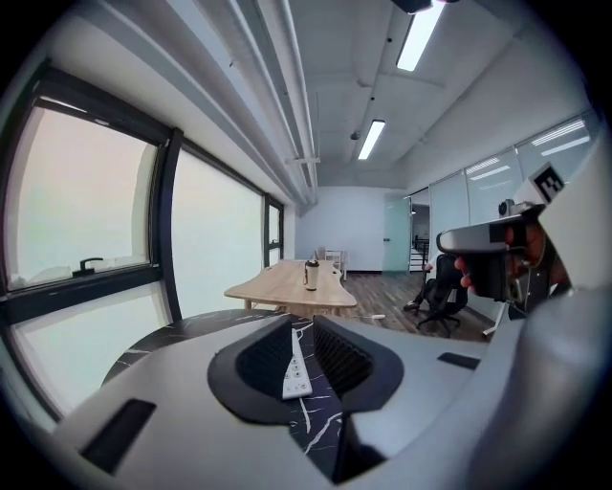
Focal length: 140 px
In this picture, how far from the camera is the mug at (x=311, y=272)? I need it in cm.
88.3 centimeters

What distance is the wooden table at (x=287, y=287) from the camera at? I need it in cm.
95.1 centimeters

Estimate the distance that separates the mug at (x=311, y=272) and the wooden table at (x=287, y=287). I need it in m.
0.209 meters

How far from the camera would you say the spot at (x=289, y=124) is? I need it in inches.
42.6 inches

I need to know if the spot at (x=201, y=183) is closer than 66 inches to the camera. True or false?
True

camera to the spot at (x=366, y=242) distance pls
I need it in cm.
371.1 centimeters

